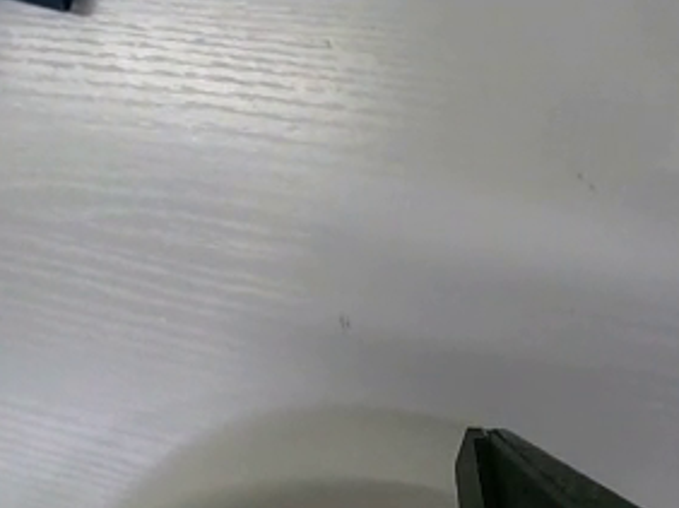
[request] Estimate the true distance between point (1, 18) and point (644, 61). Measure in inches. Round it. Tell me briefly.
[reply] Roughly 7 in in a straight line.
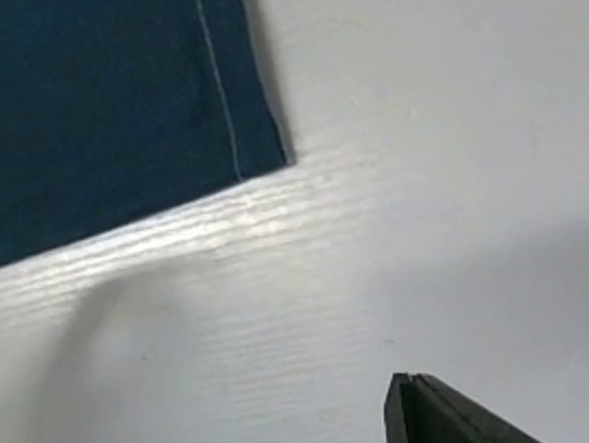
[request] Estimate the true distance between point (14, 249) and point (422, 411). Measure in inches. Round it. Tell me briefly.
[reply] Roughly 10 in in a straight line.
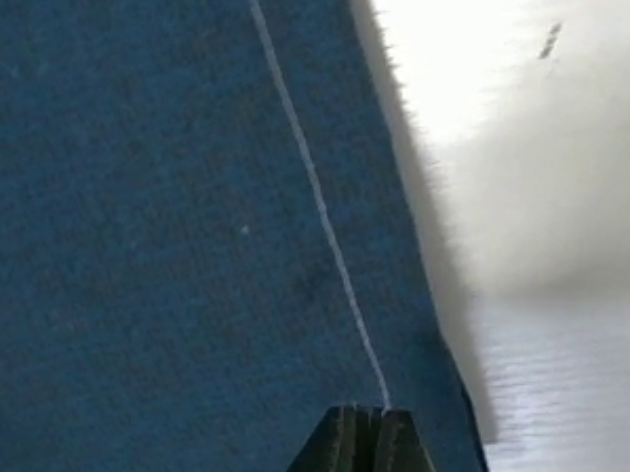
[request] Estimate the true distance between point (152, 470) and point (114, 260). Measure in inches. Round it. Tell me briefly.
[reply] Roughly 2 in in a straight line.
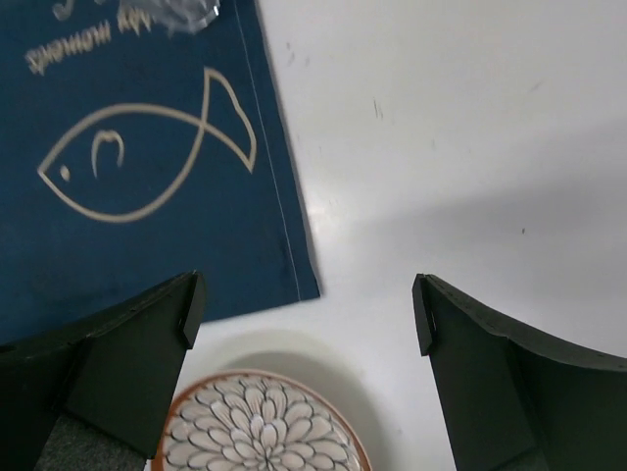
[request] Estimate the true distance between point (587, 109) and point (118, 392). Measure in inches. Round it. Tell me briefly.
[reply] Roughly 13 in in a straight line.
